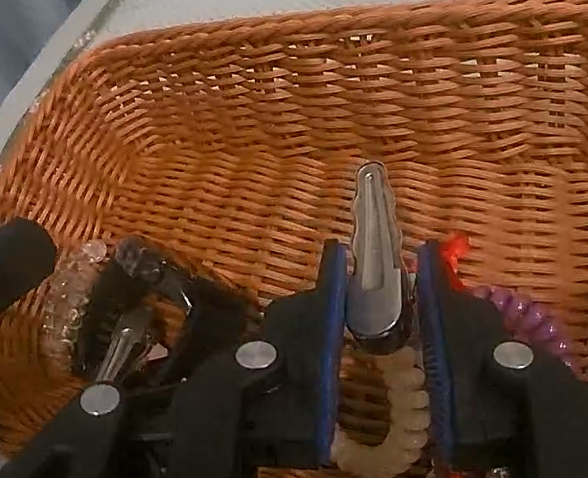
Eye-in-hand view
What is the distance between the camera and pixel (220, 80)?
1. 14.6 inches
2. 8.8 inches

2

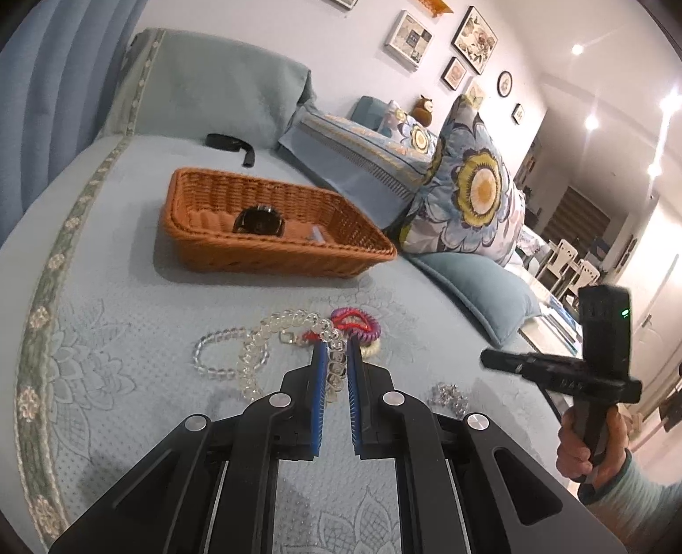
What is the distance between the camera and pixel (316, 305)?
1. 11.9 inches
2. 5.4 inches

1

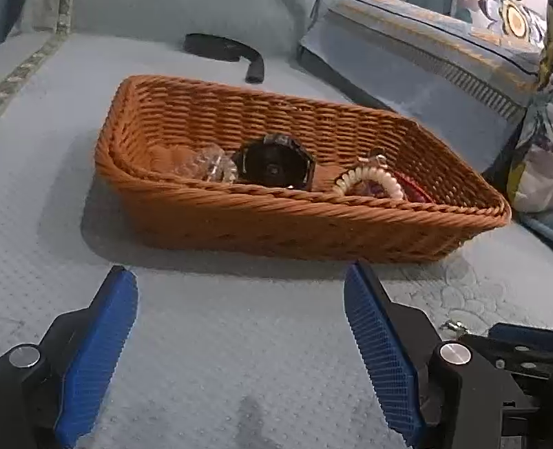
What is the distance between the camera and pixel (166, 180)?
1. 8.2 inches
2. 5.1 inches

1

